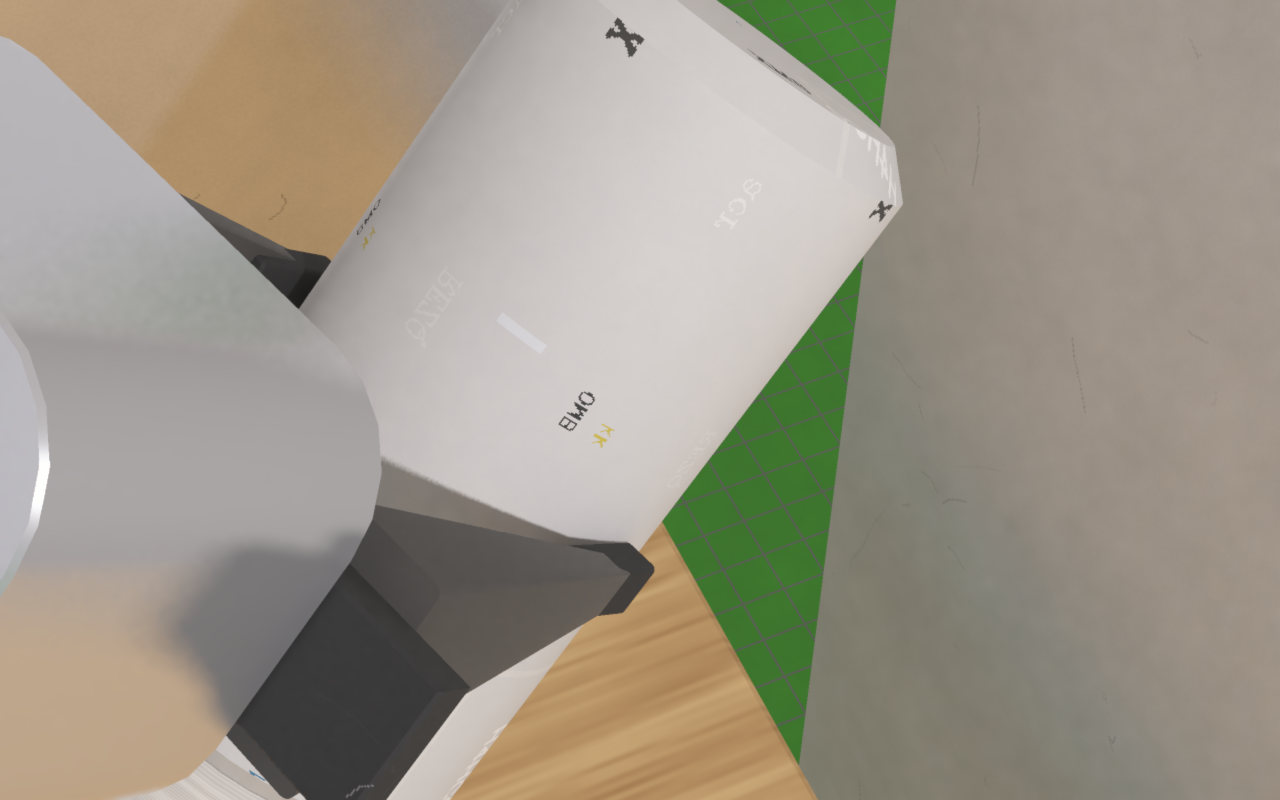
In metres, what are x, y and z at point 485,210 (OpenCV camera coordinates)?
(-0.021, -0.026, 0.274)

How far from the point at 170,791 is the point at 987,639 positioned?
16.88 inches

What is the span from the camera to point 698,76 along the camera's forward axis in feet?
0.865

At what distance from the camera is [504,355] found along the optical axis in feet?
0.900

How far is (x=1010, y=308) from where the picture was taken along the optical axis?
1.923ft

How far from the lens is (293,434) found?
7.60 inches

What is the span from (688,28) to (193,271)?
0.091 meters

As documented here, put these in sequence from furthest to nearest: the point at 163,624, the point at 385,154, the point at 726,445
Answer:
the point at 726,445, the point at 385,154, the point at 163,624

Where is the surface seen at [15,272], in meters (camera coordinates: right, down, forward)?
(-0.053, -0.011, 0.173)

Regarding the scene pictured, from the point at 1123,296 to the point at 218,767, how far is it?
0.304 m

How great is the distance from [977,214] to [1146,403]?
0.280 ft

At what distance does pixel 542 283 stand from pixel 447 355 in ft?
0.055

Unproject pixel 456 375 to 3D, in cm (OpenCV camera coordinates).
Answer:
(-2.5, -0.3, 27.6)

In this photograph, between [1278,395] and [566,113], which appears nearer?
[566,113]

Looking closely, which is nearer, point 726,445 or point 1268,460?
point 1268,460

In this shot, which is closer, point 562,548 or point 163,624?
point 163,624

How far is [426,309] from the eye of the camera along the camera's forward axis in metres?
0.277

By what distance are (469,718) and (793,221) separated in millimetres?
89

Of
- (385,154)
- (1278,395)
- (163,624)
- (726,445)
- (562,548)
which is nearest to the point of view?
(163,624)

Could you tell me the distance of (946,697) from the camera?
0.737 meters

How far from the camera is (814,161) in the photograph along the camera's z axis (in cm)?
26.8

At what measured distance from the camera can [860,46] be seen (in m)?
1.856

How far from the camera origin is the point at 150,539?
176 millimetres
